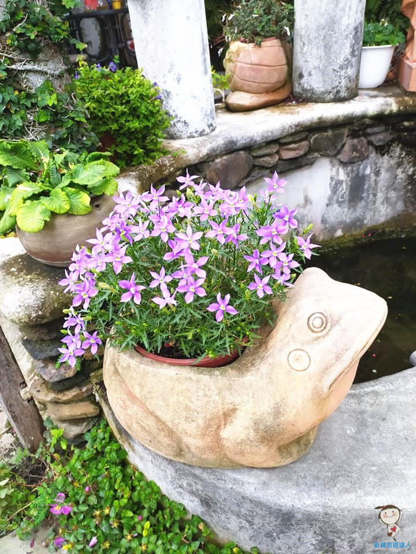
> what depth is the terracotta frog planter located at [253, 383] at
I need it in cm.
101.4 cm.
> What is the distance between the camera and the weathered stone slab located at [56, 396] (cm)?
136.0 cm.
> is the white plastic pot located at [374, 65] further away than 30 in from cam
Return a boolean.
True
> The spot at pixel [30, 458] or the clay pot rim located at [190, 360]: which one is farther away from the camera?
The spot at pixel [30, 458].
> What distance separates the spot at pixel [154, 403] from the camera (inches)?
41.2 in.
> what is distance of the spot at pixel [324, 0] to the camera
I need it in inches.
70.4 in.
